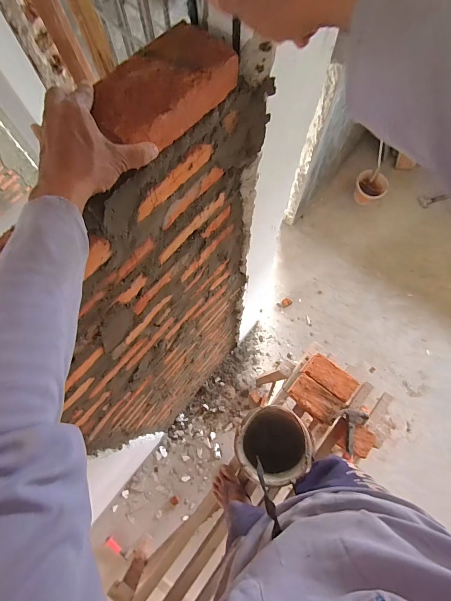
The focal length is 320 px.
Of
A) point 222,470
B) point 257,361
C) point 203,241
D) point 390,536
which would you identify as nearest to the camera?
point 390,536

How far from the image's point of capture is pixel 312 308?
86.77 inches

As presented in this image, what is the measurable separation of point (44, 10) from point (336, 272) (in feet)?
6.40

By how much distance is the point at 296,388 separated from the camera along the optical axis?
119.4cm

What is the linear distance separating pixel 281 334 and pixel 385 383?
2.404ft

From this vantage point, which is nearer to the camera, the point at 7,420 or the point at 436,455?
the point at 7,420

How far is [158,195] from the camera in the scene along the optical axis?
1.448 ft

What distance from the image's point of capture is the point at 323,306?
219.6cm

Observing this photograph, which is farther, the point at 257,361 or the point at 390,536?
the point at 257,361

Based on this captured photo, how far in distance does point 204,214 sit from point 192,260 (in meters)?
0.12

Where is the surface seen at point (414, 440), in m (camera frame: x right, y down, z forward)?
(1.149, 0.852, 1.939)

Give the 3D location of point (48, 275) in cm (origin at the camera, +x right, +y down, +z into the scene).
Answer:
(-14.3, -2.0, 25.6)

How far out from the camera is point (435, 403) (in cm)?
198.7

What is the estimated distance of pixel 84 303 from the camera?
18.21 inches

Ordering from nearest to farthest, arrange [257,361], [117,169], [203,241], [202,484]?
1. [117,169]
2. [203,241]
3. [202,484]
4. [257,361]

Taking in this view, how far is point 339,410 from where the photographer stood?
3.820 ft

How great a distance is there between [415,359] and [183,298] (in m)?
1.89

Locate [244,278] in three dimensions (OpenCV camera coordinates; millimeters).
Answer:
(63, -76, 1084)

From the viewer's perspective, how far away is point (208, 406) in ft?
6.57

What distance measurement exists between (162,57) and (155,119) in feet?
0.33

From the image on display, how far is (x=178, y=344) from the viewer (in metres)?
1.00

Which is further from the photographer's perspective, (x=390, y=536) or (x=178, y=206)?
(x=178, y=206)

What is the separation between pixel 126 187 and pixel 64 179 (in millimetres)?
103
